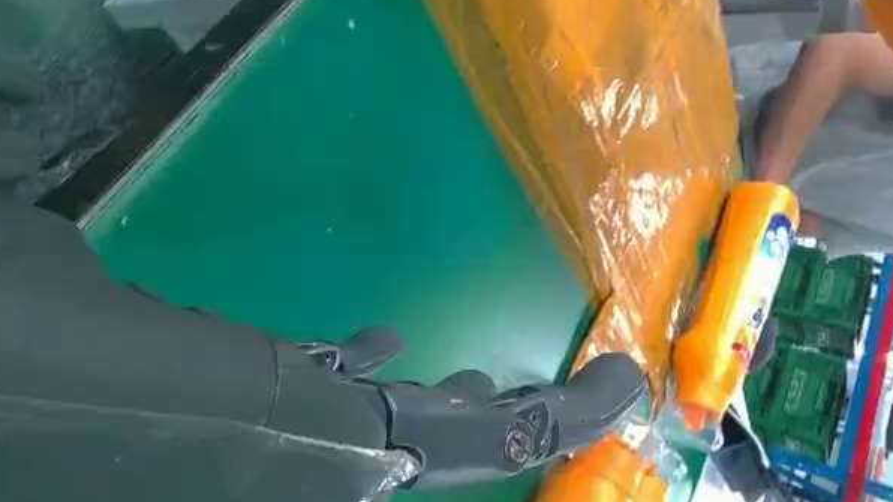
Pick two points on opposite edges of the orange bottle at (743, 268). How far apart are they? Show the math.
Actual size ~ 26.3 cm
Edges: (686, 425), (774, 184)
Size in pixels = sqrt((774 - 686)**2 + (425 - 184)**2) = 257 px
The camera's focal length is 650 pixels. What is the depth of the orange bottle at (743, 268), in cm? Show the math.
Depth = focal length * actual size / size in pixels = 650 * 26.3 / 257 = 66.5 cm
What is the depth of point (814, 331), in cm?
262.1
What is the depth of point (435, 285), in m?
0.341
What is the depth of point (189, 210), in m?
0.225
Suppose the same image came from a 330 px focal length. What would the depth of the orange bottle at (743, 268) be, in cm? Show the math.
Depth = focal length * actual size / size in pixels = 330 * 26.3 / 257 = 33.8 cm
